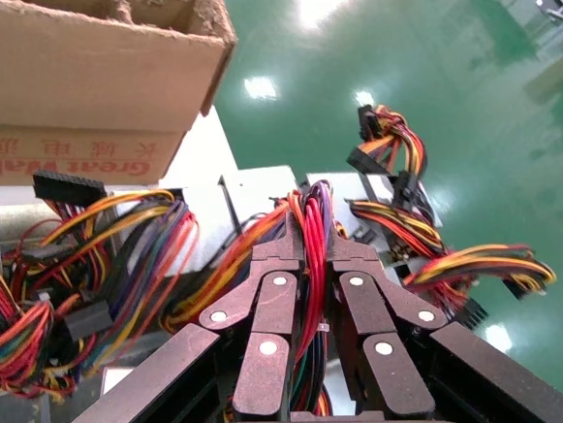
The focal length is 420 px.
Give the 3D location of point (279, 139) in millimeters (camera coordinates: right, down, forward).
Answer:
(-9, -362, 2142)

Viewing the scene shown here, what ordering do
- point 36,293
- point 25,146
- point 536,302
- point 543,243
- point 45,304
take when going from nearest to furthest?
point 45,304 → point 36,293 → point 25,146 → point 536,302 → point 543,243

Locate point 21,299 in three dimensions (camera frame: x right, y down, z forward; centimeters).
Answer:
(-16.4, 5.6, 26.4)

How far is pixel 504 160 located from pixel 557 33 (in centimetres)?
325.0

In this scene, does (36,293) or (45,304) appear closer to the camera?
(45,304)

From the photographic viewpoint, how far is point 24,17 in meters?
0.35

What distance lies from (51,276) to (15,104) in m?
0.24

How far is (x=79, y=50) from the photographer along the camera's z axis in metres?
0.39

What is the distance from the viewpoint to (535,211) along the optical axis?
2.89 m

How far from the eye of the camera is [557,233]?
285.7 centimetres

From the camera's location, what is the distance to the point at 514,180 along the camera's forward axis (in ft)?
9.81

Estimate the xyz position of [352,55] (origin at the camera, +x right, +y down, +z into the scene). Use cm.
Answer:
(47.2, -103.6, 284.4)

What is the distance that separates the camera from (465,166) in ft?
9.21

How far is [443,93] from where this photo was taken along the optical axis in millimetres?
3178

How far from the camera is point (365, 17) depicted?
125.46 inches

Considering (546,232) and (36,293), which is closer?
(36,293)

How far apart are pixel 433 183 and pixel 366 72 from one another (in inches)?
34.83

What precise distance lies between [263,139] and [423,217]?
1727mm

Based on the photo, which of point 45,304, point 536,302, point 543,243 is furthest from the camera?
point 543,243

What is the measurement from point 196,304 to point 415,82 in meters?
3.11

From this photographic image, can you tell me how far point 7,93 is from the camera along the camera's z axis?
0.41 metres

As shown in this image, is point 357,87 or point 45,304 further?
point 357,87

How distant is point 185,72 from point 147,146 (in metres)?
0.14
